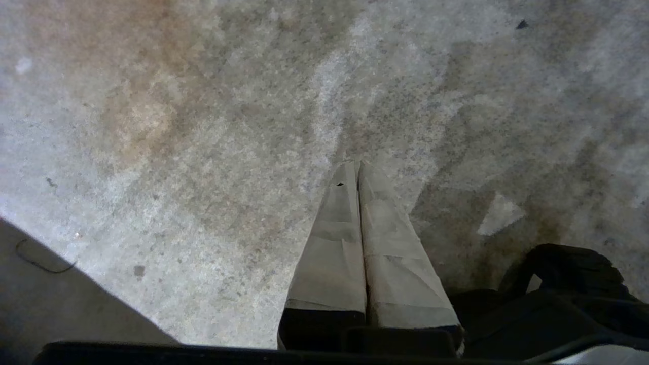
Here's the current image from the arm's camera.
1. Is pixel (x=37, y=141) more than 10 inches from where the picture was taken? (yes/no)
Yes
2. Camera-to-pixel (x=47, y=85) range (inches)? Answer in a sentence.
From the viewpoint of this photo, pixel (x=47, y=85) is 18.1 inches away.
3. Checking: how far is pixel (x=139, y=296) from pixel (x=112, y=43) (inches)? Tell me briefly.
Straight-line distance, pixel (x=139, y=296) to pixel (x=112, y=43): 15.3 inches.
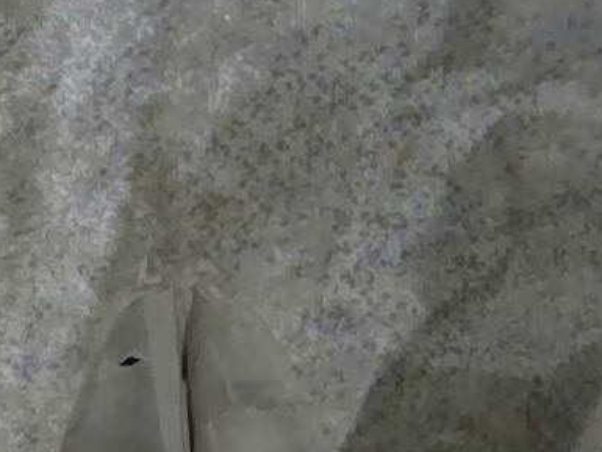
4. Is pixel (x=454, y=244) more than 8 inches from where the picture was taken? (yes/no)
Yes
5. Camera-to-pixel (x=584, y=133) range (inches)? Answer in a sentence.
From the viewpoint of this photo, pixel (x=584, y=133) is 19.5 inches away.
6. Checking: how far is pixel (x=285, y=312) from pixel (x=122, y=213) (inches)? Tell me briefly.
Straight-line distance, pixel (x=285, y=312) to pixel (x=122, y=213): 3.5 inches.
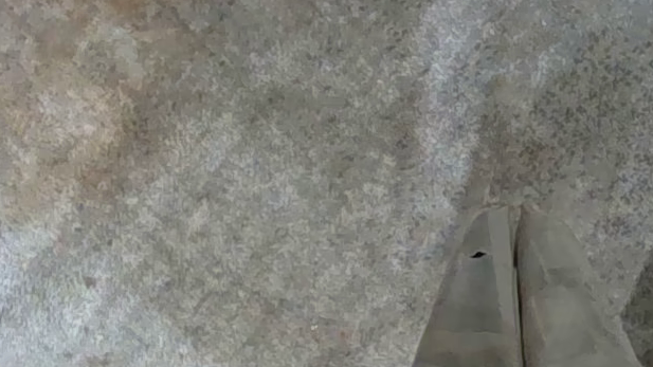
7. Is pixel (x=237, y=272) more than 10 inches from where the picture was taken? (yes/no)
Yes
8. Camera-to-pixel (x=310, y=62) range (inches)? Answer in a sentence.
From the viewpoint of this photo, pixel (x=310, y=62) is 18.5 inches away.
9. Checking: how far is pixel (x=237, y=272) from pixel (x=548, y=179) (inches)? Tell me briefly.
Straight-line distance, pixel (x=237, y=272) to pixel (x=548, y=179): 9.0 inches.
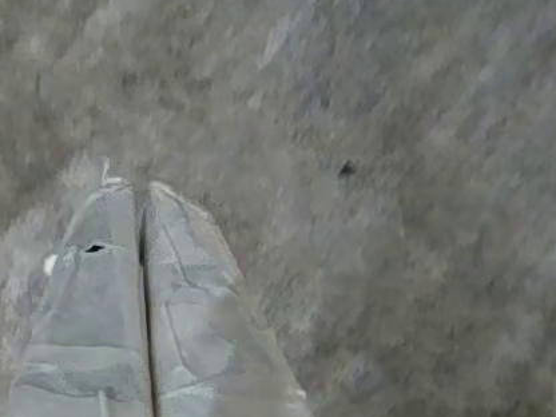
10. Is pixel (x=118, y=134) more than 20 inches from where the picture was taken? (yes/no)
Yes
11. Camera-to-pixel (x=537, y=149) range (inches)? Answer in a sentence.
From the viewpoint of this photo, pixel (x=537, y=149) is 29.5 inches away.
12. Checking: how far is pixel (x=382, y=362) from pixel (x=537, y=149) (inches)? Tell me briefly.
Straight-line distance, pixel (x=382, y=362) to pixel (x=537, y=149): 8.5 inches.
